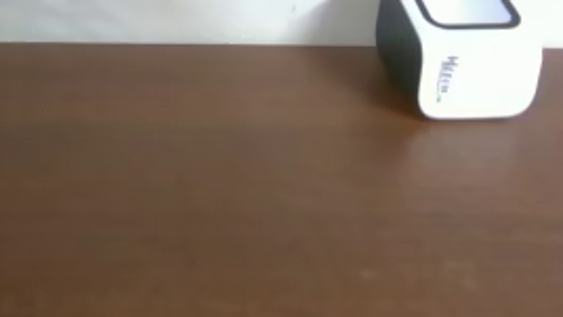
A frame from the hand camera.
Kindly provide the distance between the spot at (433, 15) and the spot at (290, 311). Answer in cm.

I get 28.1 centimetres.

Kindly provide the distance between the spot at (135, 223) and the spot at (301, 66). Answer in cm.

I get 26.1 centimetres.

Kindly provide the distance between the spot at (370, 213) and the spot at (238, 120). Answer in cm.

I get 12.9 centimetres.

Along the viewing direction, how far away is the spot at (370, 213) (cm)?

Close to 43.3 centimetres.

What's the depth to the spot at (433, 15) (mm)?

I'd say 537 millimetres.

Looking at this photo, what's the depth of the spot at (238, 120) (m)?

Estimated at 0.510 metres.

